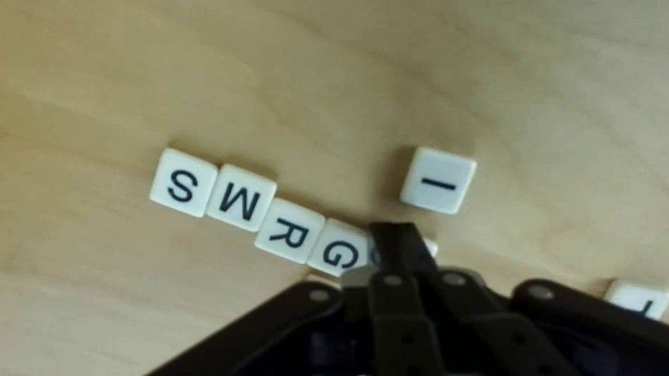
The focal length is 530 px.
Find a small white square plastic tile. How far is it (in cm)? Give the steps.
Location: (292, 227)
Edge pixels: (264, 221), (316, 241)
Size in the image = √((316 − 264)² + (241 − 221)²) = 56 px
Actual size ≈ 1.8 cm
Depth = focal length × actual size / size in the image = 530 × 1.8 / 56 = 17.0 cm
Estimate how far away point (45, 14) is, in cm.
15.1
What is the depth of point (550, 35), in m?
0.145
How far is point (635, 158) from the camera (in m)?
0.160
